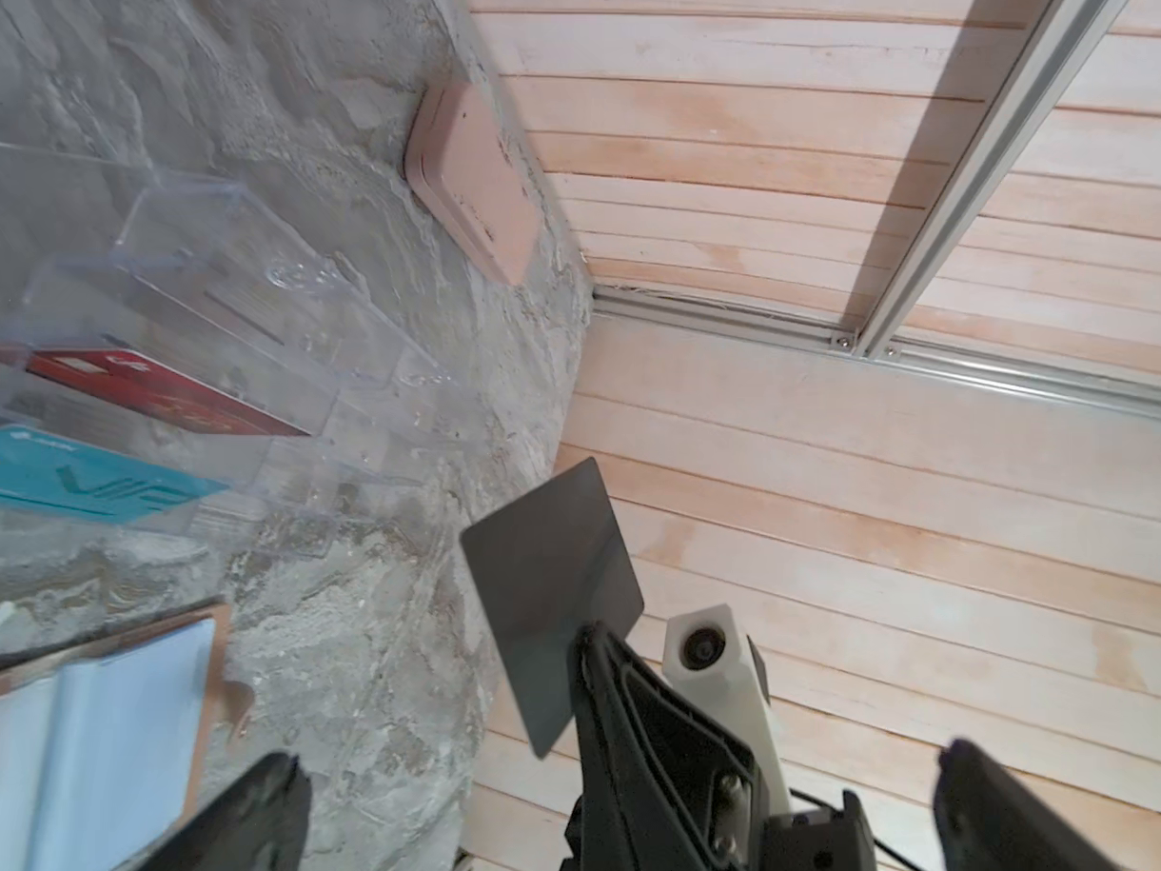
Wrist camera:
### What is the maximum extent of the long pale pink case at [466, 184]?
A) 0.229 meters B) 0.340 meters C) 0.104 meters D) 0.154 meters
D

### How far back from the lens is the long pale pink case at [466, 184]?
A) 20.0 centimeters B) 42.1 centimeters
B

